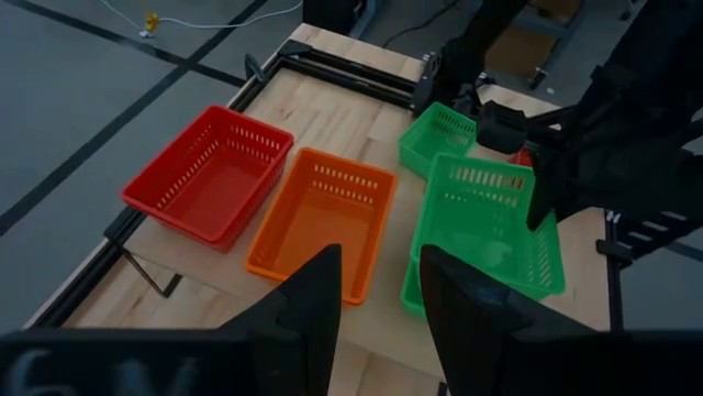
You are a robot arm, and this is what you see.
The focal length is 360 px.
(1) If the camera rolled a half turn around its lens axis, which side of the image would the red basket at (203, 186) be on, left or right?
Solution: Right.
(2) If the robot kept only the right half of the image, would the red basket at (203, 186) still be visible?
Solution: No.
